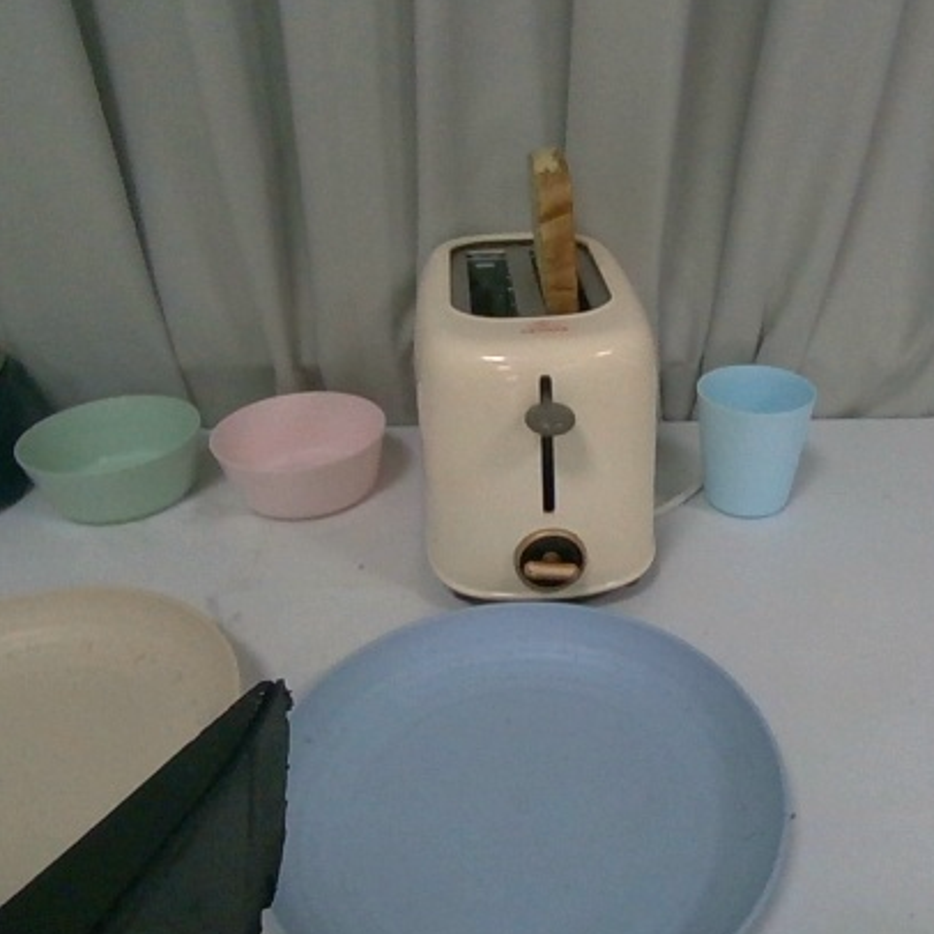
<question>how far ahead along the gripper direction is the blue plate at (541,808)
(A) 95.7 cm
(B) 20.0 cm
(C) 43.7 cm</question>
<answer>(B)</answer>
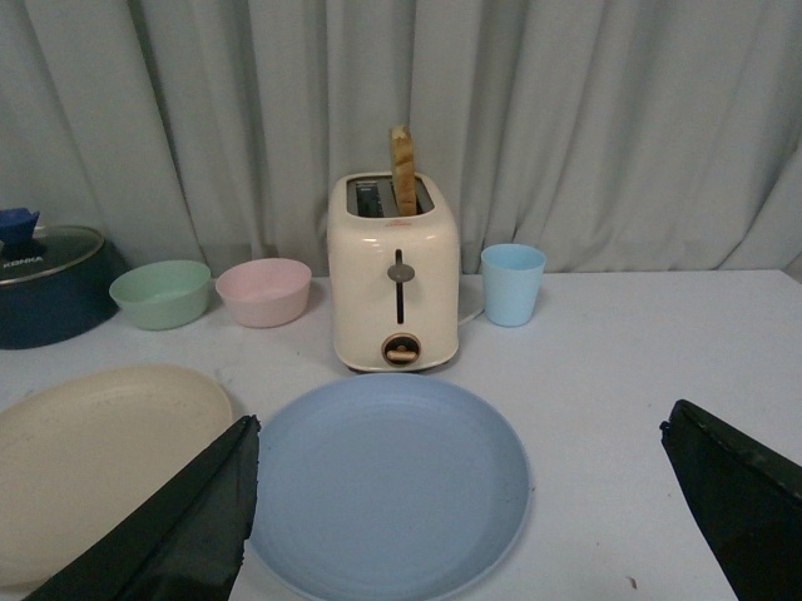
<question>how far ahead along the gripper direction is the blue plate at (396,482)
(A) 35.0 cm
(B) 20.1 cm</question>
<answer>(B)</answer>
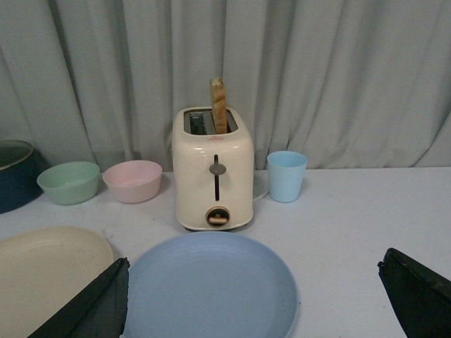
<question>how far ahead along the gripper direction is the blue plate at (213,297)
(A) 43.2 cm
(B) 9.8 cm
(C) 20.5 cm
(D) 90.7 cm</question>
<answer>(C)</answer>
